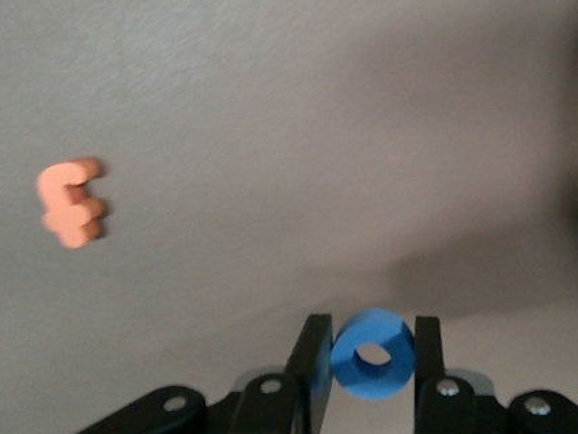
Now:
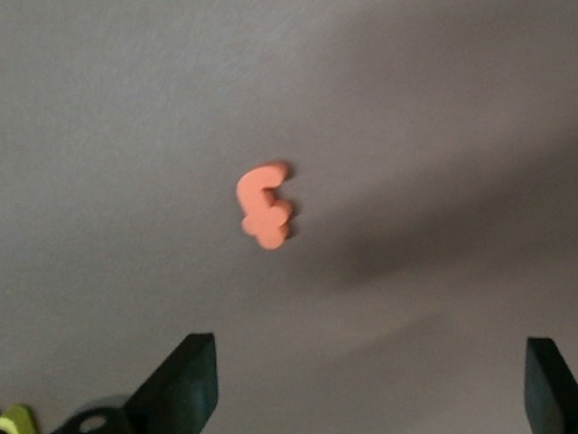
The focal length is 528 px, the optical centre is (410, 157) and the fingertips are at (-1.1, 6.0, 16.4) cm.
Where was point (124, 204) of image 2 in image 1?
out of view
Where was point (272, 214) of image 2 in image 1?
[74, 212]
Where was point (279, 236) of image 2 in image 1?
[81, 235]
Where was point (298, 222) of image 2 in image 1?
[107, 223]
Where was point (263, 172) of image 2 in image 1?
[67, 167]
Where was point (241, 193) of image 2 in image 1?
[42, 187]
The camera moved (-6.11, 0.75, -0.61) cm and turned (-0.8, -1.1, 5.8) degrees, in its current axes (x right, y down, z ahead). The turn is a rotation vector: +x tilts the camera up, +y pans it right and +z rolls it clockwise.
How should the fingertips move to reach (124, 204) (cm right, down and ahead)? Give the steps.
In image 1: out of view, so can't triangulate
Depth by eye ≈ 19.9 cm
Right of the camera = (x − centre x) × depth ÷ focal length = (124 − 410) × 19.9 ÷ 528 = -10.8 cm
Down from the camera = (y − centre y) × depth ÷ focal length = (204 − 157) × 19.9 ÷ 528 = 1.8 cm
Offset = (right, down, depth) − fingertips = (-10.8, 1.8, 19.9) − (-1.1, 6.0, 16.4) = (-9.7, -4.2, 3.5) cm
Would the fingertips close on that exact spot? no
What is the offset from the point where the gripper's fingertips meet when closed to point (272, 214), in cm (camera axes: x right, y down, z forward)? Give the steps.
In image 1: (74, 212)
Lens distortion: small
Corrected for the turn = (74, 212) rotated by (0.8, 1.1, -5.8) degrees = (95, 237)
Disparity in x = 95 − 272 = -177 px
Pixels from centre = 95 − 410 = -315 px
Depth = (focal length × move right − pixels from centre × move ahead) ÷ disparity = (528 × (-6.11) − (-315) × (-0.61)) ÷ (-177) = (-3226.08 − 192.15) ÷ (-177) = -3418.23 ÷ (-177) = 19.3 cm
Right of the camera = (x − centre x) × depth ÷ focal length = (272 − 410) × 19.3 ÷ 528 = -5.0 cm
Down from the camera = (y − centre y) × depth ÷ focal length = (214 − 157) × 19.3 ÷ 528 = 2.1 cm
Offset = (right, down, depth) − fingertips = (-5.0, 2.1, 19.3) − (-1.1, 6.0, 16.4) = (-3.9, -3.9, 2.9) cm
Would the fingertips close on that exact spot? no
